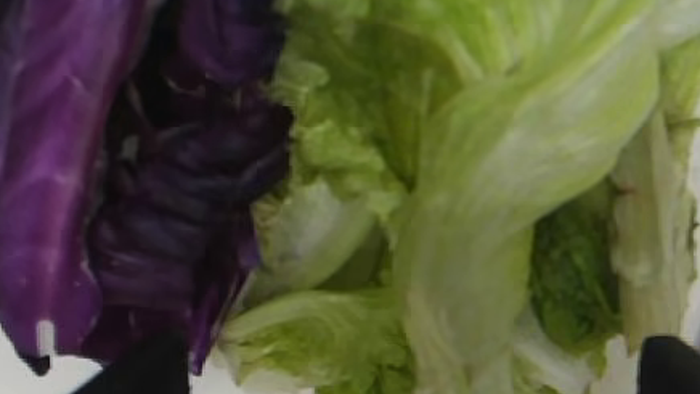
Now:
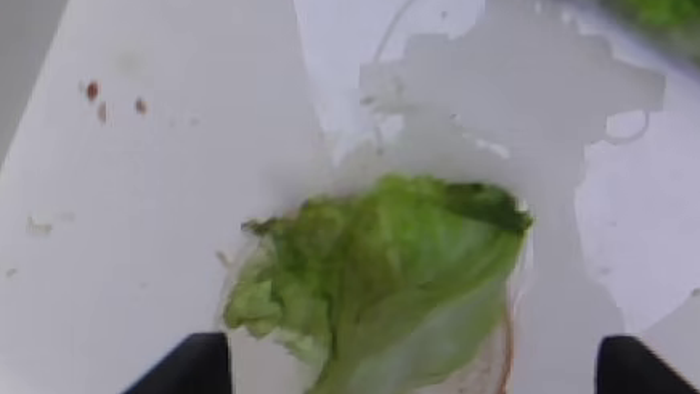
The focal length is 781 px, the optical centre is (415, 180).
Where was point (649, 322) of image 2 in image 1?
out of view
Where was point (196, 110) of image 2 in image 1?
out of view
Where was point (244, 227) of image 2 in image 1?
out of view
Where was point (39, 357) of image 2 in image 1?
out of view
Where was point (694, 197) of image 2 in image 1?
out of view
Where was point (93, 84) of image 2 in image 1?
out of view
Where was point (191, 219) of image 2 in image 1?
out of view
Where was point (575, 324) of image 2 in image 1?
out of view
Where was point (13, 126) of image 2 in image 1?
out of view
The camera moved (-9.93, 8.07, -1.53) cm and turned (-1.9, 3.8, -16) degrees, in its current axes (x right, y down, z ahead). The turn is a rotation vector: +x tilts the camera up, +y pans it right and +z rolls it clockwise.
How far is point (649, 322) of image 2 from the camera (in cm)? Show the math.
In image 1: out of view, so can't triangulate
Depth ≈ 24.1 cm
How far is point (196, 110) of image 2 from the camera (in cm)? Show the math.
In image 1: out of view, so can't triangulate
Depth ≈ 23.9 cm
